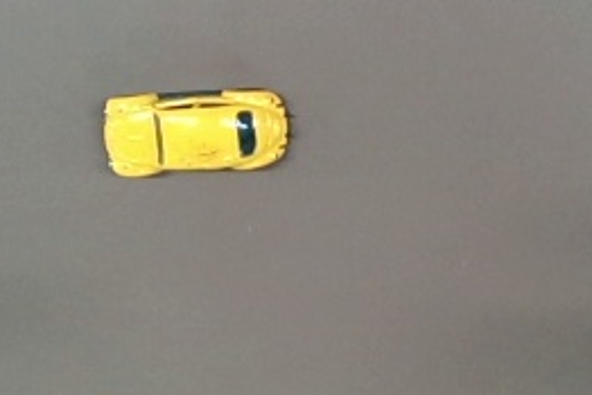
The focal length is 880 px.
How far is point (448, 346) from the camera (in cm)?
53.9
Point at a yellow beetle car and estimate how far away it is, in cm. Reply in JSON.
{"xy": [157, 132], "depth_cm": 49.2}
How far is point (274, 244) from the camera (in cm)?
53.3
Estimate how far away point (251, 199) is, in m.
0.529
